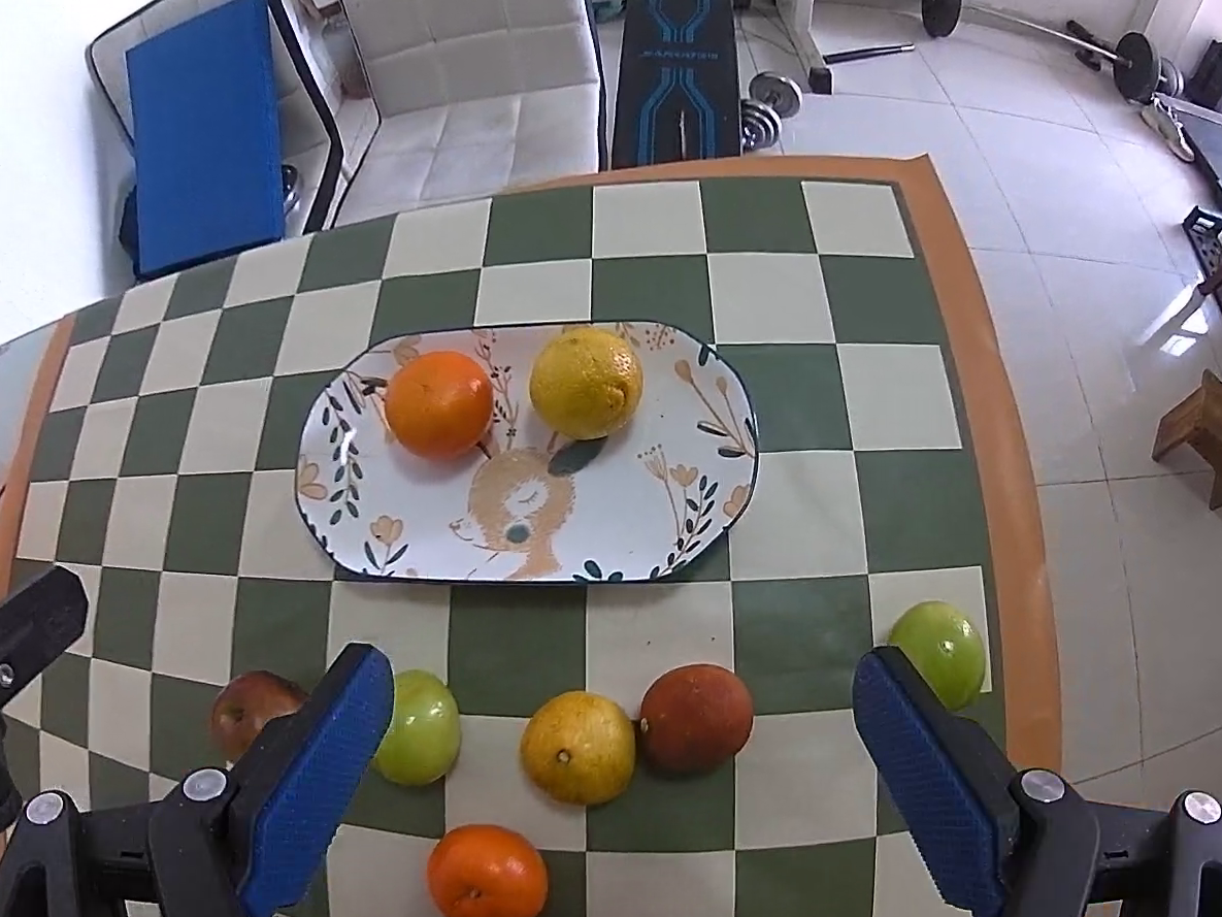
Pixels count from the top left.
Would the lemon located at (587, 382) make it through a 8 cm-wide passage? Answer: Yes.
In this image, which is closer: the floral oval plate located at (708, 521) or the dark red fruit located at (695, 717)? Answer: The dark red fruit.
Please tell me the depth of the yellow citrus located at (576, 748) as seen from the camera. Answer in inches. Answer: 10.5 in.
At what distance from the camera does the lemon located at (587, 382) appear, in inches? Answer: 12.4 in.
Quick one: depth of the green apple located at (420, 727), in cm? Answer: 28.4 cm.
